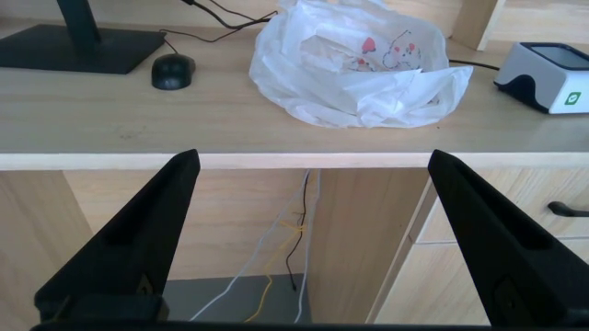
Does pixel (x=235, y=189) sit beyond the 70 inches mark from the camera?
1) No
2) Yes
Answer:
1
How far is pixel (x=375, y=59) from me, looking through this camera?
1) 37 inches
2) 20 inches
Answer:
2
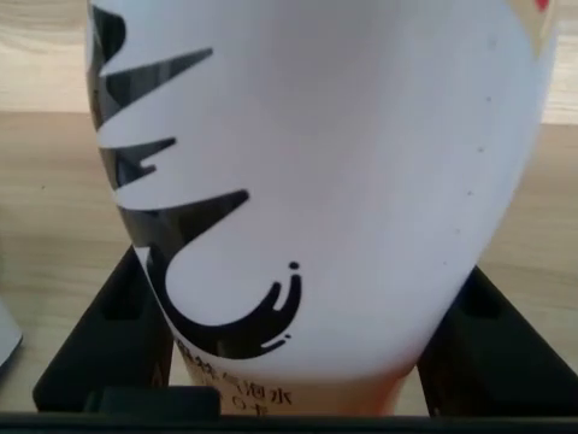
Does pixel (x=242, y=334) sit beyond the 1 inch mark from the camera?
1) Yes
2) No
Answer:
1
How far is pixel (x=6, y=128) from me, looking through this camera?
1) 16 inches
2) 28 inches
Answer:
1
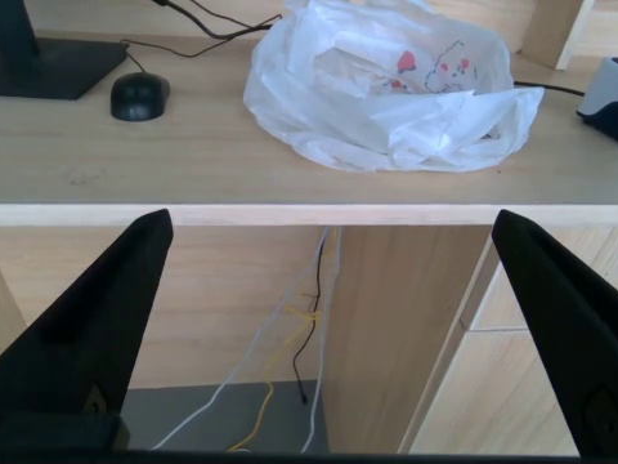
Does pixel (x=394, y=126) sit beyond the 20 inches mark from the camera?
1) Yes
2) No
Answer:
2
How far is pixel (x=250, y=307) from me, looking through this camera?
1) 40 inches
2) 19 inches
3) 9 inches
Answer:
1
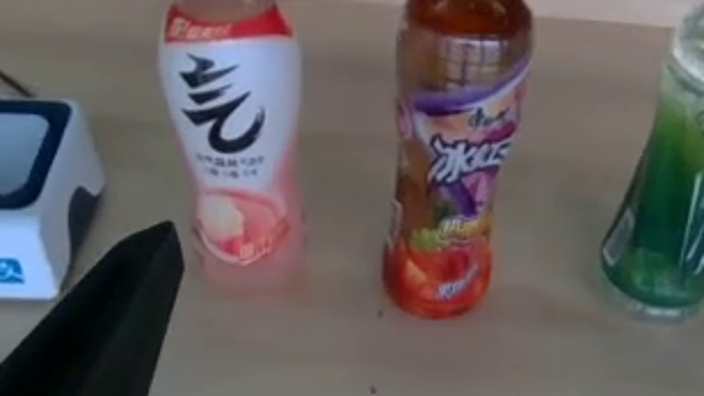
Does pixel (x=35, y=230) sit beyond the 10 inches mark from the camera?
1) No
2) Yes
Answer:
2
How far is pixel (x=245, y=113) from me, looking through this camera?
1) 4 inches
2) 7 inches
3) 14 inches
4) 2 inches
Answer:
3
